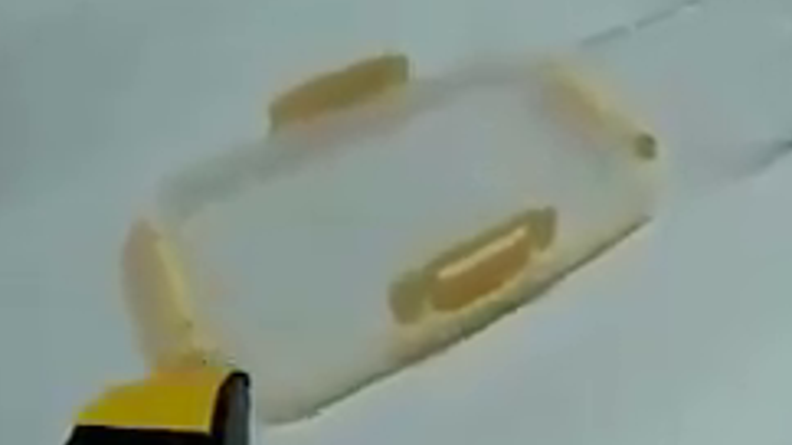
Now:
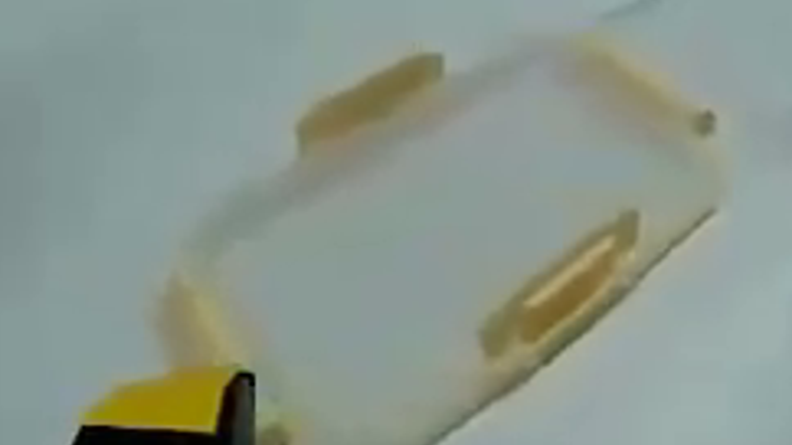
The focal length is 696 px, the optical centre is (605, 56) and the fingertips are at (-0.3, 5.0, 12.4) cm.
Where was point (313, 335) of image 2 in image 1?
[258, 288]
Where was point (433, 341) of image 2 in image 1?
[359, 308]
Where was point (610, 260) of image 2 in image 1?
[524, 249]
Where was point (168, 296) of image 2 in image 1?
[134, 235]
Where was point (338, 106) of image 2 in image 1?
[309, 92]
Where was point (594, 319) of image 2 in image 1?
[509, 303]
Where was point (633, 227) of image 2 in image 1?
[549, 224]
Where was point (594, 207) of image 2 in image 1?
[512, 202]
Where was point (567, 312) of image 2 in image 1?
[485, 291]
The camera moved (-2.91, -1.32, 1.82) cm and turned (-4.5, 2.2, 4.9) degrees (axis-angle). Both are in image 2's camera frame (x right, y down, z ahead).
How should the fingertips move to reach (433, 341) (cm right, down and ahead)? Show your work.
Match in image 1: (359, 308)
Lens distortion: too large to triangulate
Depth ~ 19.1 cm
Right of the camera ~ -5.1 cm
Down from the camera ~ 8.5 cm
Offset = (right, down, depth) - fingertips = (-5.1, 8.5, 19.1) - (-0.3, 5.0, 12.4) = (-4.8, 3.5, 6.7) cm
Between the fingers? no
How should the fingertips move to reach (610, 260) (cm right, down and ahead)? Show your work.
Match in image 1: (524, 249)
Lens distortion: small
Corrected for the turn = (524, 249) rotated by (4.5, -2.2, -4.9) degrees = (513, 199)
Disparity in x = 513 - 610 = -97 px
Pixels from centre = 513 - 605 = -92 px
Depth = (focal length * move right - pixels from centre * move ahead) / disparity = (696 * (-2.91) - (-92) * 1.82) / (-97) = (-2025.36 - (-167.44)) / (-97) = -1857.92 / (-97) = 19.2 cm
Right of the camera ~ 0.1 cm
Down from the camera ~ 5.8 cm
Offset = (right, down, depth) - fingertips = (0.1, 5.8, 19.2) - (-0.3, 5.0, 12.4) = (0.4, 0.8, 6.8) cm
Between the fingers? no
